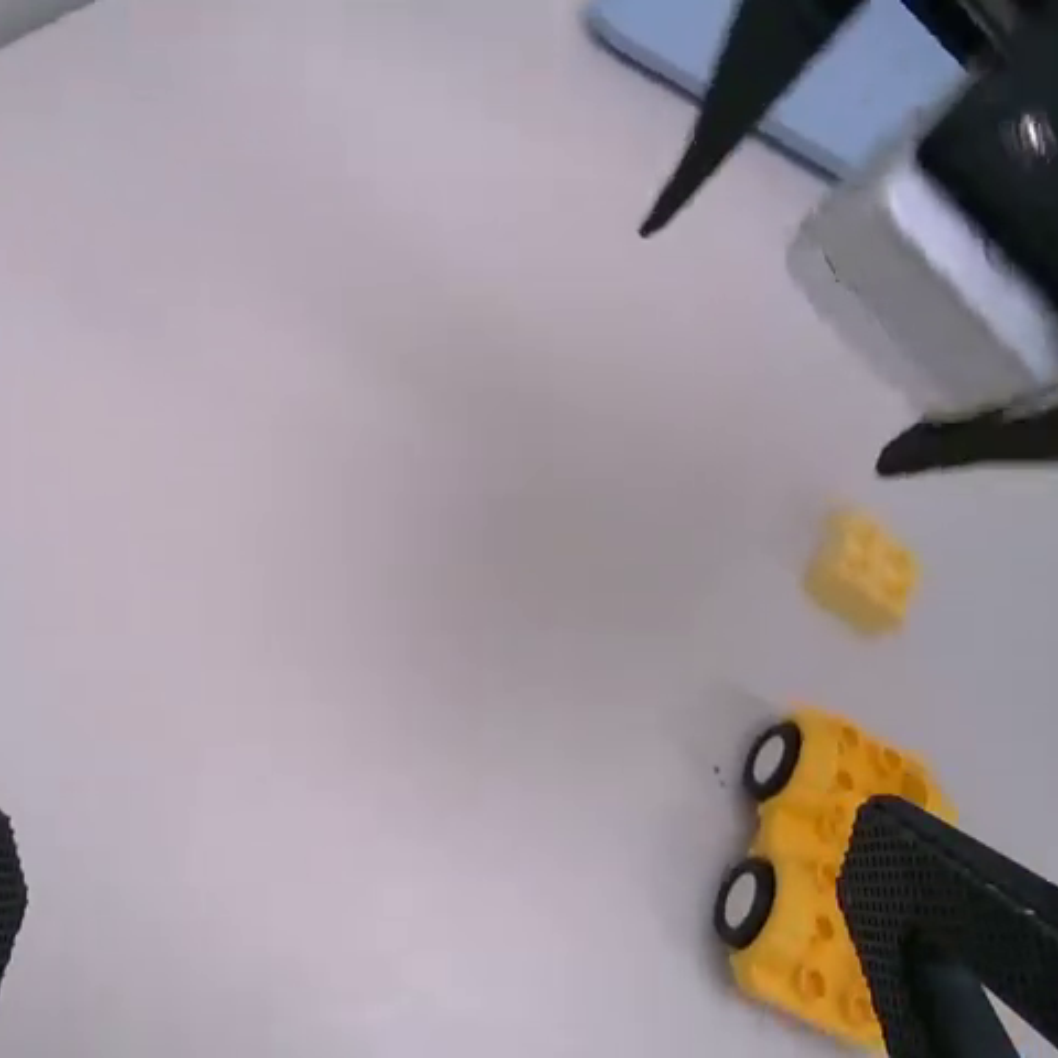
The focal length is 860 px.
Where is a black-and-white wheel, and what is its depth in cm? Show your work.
Position in the image: (746, 898)
Edge pixels: (730, 945), (758, 859)
Size in pixels = √((758 - 730)² + (945 - 859)²) = 90 px
True size ≈ 2.7 cm
Depth = focal length · true size / size in pixels = 860 · 2.7 / 90 = 25.8 cm
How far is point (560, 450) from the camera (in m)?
0.345
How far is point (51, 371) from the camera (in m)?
0.303
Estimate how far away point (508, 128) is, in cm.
43.8
